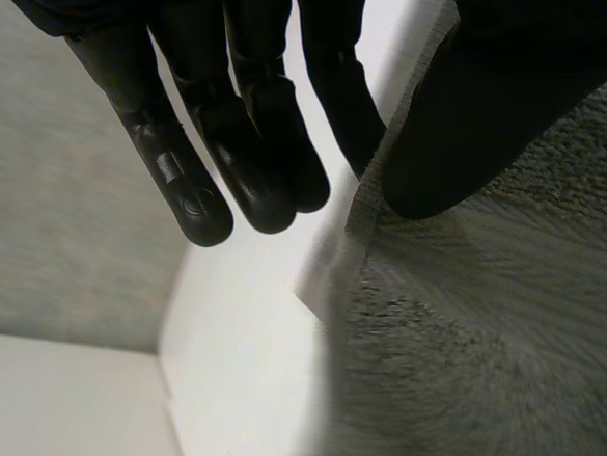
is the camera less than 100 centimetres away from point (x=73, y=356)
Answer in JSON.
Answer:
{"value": true}
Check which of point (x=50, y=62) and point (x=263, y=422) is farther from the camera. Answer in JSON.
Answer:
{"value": "point (x=50, y=62)"}
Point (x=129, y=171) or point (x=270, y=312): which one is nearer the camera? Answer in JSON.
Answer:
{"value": "point (x=270, y=312)"}
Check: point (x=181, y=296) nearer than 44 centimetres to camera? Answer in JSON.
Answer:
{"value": false}
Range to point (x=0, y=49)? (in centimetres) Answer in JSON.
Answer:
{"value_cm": 53.9}
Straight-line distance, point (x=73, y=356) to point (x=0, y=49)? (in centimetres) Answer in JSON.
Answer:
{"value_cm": 42.6}
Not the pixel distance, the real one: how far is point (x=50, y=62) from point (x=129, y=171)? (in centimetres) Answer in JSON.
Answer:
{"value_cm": 17.4}
